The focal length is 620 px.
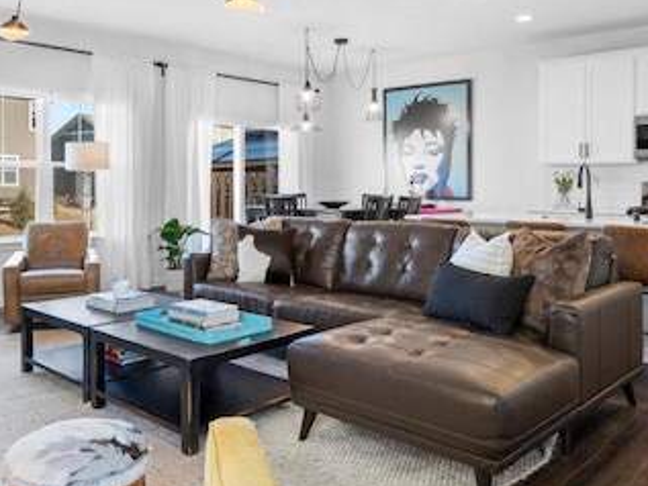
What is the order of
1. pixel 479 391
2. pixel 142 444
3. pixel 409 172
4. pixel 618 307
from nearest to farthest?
pixel 142 444, pixel 479 391, pixel 618 307, pixel 409 172

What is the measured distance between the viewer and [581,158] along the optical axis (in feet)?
21.3

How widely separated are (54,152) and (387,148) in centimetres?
413

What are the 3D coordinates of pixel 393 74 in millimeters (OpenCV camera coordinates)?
(856, -2160, 7911)

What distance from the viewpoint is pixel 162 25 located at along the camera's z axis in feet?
18.9

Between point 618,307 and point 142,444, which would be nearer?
point 142,444

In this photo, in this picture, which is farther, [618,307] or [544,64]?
[544,64]

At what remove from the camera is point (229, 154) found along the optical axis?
7641 millimetres

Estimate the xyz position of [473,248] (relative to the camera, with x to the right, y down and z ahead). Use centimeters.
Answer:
(76, 2, 336)

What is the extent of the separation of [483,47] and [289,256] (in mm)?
4030

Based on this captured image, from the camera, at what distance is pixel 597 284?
3233 mm

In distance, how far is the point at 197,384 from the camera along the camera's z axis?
8.76 feet

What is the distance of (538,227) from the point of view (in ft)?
13.9

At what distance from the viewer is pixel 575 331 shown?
2.75m

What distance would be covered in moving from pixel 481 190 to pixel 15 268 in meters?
5.13

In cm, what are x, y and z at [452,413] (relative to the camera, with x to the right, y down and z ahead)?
(44, 59, 230)

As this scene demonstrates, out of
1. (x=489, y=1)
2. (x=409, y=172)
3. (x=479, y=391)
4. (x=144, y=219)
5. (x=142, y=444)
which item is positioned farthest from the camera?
(x=409, y=172)

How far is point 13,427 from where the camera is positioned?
2.81 m

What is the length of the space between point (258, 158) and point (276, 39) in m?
1.87

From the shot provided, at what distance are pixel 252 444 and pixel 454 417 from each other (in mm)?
1325

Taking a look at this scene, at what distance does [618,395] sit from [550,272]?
42.3 inches

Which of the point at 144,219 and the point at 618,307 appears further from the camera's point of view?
the point at 144,219

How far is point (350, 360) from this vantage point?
2590mm
